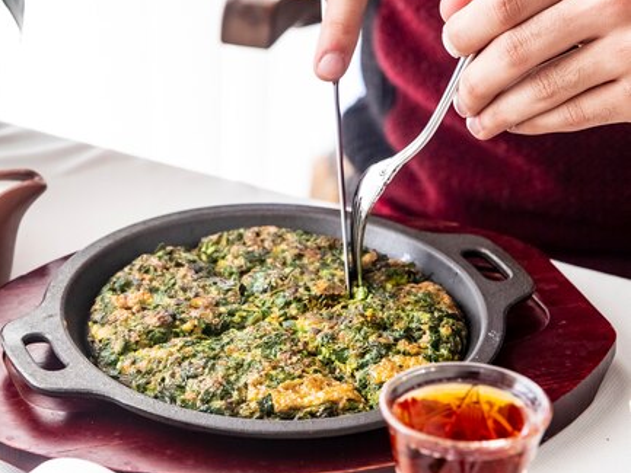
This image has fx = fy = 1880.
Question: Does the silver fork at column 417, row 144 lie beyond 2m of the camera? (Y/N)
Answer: N

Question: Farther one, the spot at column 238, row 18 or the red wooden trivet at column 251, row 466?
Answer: spot at column 238, row 18

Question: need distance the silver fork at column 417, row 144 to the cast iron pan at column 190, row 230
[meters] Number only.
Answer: 0.128

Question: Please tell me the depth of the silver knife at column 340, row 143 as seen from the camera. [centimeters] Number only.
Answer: 82.7

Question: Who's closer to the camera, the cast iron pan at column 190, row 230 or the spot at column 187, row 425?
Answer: spot at column 187, row 425

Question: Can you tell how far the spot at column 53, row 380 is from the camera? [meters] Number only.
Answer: 0.748

